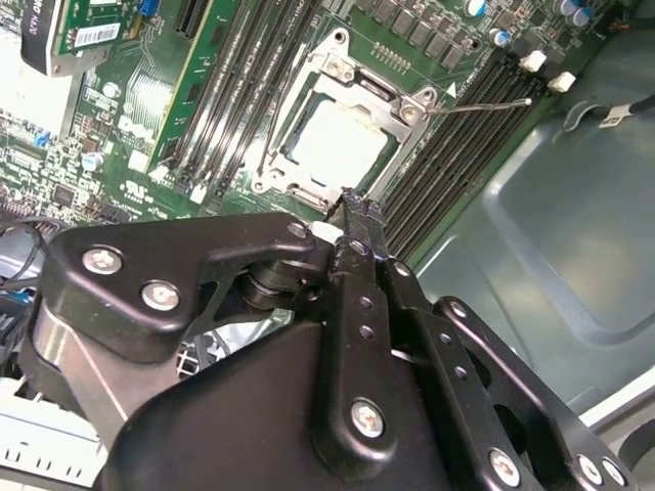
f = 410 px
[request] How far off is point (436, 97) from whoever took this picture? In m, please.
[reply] 0.218
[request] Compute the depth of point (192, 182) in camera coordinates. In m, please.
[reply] 0.232
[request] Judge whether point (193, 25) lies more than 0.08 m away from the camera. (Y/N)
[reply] Y
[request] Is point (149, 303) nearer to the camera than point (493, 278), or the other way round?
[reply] point (149, 303)
